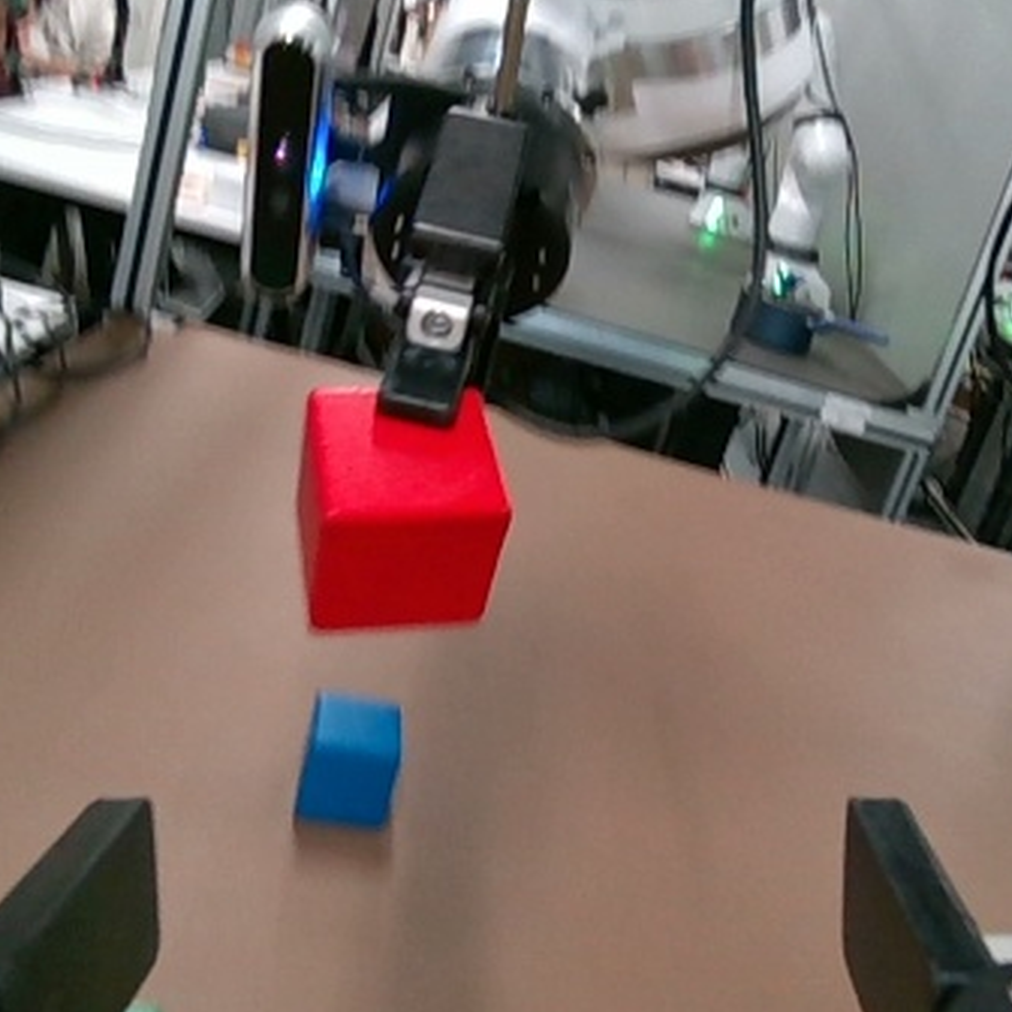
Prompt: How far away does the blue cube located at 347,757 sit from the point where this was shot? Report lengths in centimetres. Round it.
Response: 64 cm

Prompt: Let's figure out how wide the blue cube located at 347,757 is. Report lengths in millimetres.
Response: 51 mm

